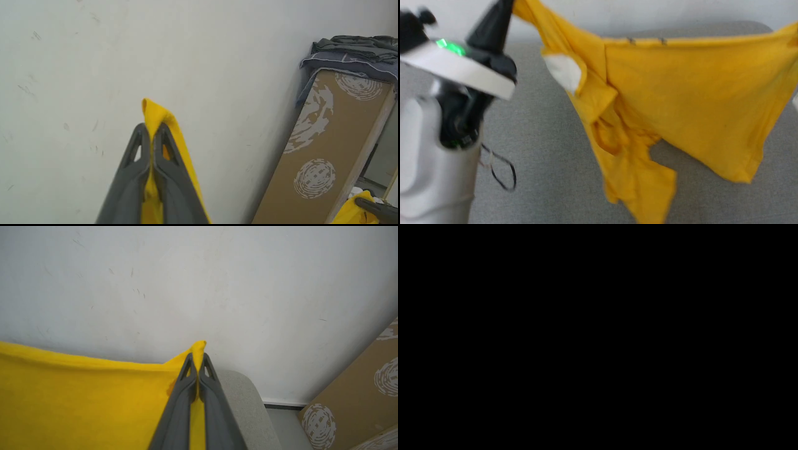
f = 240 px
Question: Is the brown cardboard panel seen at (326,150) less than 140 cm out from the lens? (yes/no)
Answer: yes

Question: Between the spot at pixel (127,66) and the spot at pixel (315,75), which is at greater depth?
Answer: the spot at pixel (315,75)

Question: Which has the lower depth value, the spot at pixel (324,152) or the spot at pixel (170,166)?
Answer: the spot at pixel (170,166)

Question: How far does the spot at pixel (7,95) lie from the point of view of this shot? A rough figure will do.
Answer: 36 cm

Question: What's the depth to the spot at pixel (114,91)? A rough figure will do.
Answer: 50 cm

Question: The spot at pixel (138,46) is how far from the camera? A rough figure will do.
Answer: 50 cm

